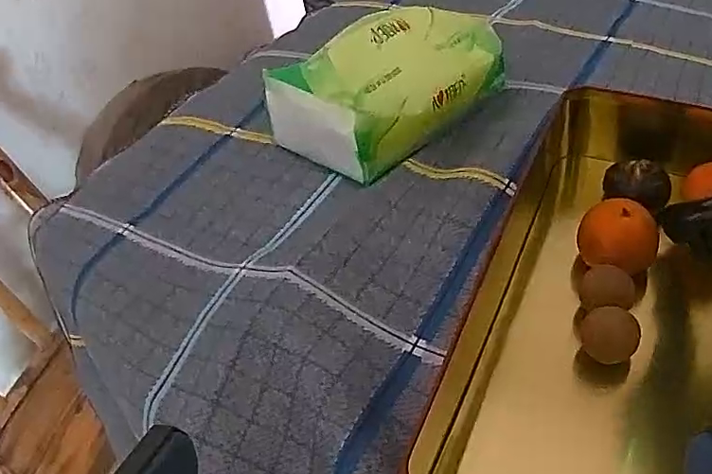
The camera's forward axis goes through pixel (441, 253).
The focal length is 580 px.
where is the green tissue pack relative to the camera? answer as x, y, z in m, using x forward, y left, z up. (0.321, 0.024, 0.108)
